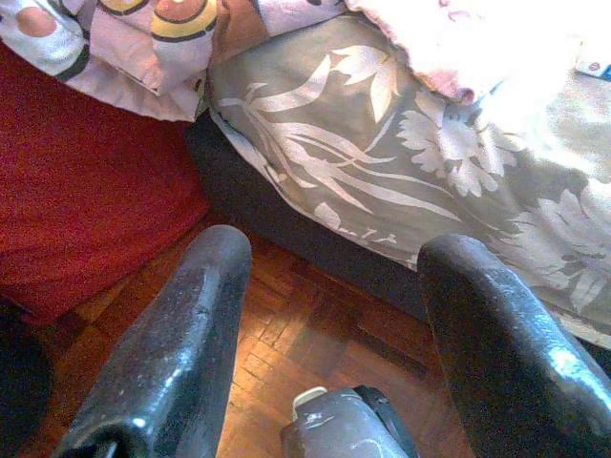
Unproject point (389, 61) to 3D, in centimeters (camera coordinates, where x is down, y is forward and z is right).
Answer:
(-13.4, 30.1, 6.7)

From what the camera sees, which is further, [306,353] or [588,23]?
[306,353]

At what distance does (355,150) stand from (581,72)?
0.179m

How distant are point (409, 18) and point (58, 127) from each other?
15.61 inches

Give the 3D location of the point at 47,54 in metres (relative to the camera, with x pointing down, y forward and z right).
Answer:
(-0.167, 0.361, -0.241)

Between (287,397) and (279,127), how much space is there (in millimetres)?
396

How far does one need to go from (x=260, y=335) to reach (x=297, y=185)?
0.974 ft

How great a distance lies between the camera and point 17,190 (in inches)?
17.74

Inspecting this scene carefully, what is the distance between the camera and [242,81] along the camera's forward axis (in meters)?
0.374

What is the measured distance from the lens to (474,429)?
74 mm

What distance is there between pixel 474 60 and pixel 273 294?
0.477 m

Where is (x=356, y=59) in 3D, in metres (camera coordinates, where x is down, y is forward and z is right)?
(-0.141, 0.314, 0.043)

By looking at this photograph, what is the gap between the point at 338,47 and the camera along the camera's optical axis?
1.040 ft

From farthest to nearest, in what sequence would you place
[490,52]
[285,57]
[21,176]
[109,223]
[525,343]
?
[109,223] > [21,176] > [285,57] > [490,52] > [525,343]

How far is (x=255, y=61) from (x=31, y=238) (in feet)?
1.236

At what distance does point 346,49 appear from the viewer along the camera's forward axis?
1.033 ft

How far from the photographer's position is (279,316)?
633 mm

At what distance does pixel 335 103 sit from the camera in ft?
1.105

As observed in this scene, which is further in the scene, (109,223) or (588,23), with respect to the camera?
(109,223)

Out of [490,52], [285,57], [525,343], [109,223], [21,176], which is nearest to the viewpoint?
[525,343]

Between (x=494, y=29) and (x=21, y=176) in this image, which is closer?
(x=494, y=29)

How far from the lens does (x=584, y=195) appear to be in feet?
0.917

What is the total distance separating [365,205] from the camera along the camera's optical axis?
39.3cm
